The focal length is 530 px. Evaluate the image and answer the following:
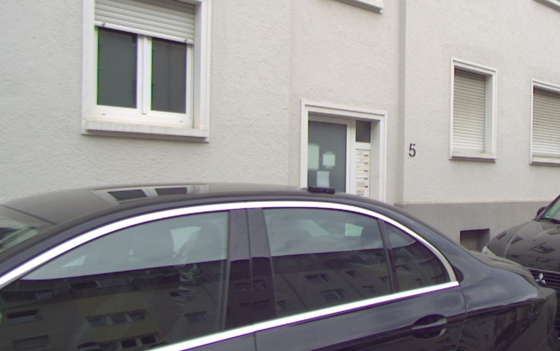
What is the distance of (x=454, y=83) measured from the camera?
837 centimetres

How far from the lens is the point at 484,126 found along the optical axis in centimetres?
905

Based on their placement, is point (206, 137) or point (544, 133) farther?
point (544, 133)

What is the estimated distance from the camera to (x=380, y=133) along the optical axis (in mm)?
7659

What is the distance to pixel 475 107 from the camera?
29.4 feet

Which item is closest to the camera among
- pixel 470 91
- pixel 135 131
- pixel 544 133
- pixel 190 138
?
pixel 135 131

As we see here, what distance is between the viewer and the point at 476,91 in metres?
8.94

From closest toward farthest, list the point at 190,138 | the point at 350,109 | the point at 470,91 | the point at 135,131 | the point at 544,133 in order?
the point at 135,131
the point at 190,138
the point at 350,109
the point at 470,91
the point at 544,133

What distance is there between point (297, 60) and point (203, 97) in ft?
4.88

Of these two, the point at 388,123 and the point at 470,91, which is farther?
the point at 470,91

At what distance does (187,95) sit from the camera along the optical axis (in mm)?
6014

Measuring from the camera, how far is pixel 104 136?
216 inches

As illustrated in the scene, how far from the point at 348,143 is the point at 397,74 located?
133cm

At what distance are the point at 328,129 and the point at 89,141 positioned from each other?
321 centimetres

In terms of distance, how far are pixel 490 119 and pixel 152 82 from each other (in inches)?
236

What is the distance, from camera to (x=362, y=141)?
7.99 m

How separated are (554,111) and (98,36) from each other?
889 centimetres

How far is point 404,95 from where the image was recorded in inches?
307

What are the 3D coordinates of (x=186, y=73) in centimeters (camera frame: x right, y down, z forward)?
(-103, -109, 611)

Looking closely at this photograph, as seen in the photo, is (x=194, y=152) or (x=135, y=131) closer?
(x=135, y=131)

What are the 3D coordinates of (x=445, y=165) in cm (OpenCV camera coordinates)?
(267, -16, 825)

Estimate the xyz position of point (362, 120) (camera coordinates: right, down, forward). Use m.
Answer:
(1.23, -0.79, 7.77)

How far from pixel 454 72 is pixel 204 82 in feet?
14.4
